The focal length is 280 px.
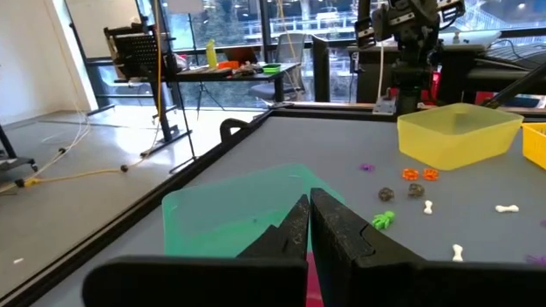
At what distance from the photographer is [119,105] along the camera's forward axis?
418.4cm

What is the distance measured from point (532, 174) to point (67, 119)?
5135mm

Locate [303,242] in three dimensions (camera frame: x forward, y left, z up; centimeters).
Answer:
(6.5, -0.7, -2.1)

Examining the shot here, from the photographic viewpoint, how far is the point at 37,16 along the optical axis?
3.73 m

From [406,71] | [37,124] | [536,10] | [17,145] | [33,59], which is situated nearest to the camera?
[406,71]

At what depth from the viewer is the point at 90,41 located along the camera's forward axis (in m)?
3.71

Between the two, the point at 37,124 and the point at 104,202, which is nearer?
the point at 104,202

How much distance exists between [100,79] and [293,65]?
315.1cm

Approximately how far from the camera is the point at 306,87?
3.00 m

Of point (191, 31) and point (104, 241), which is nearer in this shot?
point (104, 241)

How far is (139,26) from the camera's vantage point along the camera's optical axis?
83.36 inches

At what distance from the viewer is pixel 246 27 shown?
3.42 metres

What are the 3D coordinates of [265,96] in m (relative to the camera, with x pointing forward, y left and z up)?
(3.004, 0.077, 0.606)

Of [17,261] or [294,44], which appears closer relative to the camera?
[17,261]

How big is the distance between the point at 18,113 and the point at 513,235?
5.04m

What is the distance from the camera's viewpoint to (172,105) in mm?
3426

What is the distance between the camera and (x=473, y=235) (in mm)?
323

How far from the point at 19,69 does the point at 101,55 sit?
1.04 metres

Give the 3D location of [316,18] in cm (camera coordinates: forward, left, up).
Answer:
(316.8, -48.8, 151.8)

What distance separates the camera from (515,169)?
0.45 m

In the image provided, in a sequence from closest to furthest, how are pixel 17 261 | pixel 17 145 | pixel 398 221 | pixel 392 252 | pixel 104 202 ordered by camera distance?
pixel 392 252, pixel 398 221, pixel 17 261, pixel 104 202, pixel 17 145

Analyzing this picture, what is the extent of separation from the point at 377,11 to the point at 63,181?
2.80 m

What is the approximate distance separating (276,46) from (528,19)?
8.271 ft
